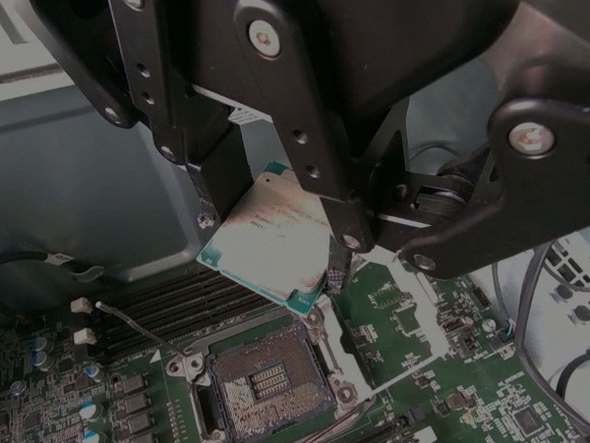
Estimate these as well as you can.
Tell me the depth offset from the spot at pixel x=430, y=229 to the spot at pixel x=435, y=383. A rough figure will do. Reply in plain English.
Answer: Estimated 12 cm.
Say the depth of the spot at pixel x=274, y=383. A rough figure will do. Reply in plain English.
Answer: It's 22 cm away.
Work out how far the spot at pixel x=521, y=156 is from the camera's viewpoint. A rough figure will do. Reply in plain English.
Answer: I'd estimate 7 cm.
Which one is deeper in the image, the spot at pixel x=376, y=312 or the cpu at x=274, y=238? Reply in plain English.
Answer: I think the spot at pixel x=376, y=312.
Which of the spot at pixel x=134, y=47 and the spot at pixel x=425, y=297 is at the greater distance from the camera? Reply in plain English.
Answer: The spot at pixel x=425, y=297 is the more distant one.
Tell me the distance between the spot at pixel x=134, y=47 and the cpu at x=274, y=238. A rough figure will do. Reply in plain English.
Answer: Around 8 cm, point to point.
